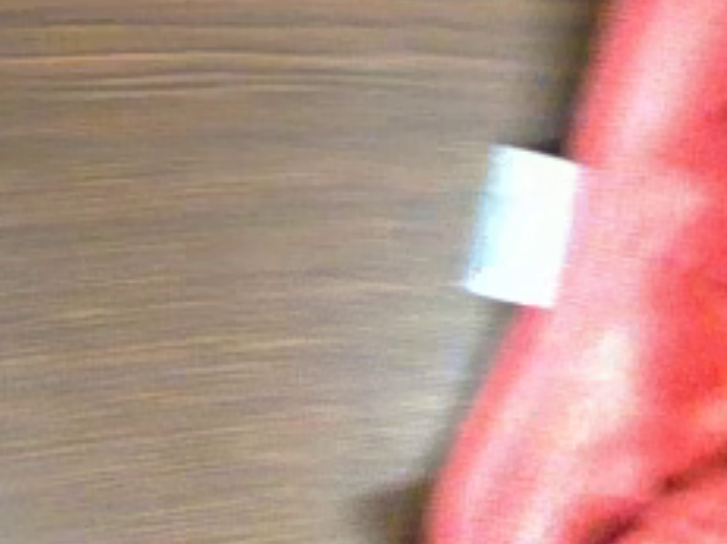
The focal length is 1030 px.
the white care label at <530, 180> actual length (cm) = 3.3
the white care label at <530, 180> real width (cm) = 2.1
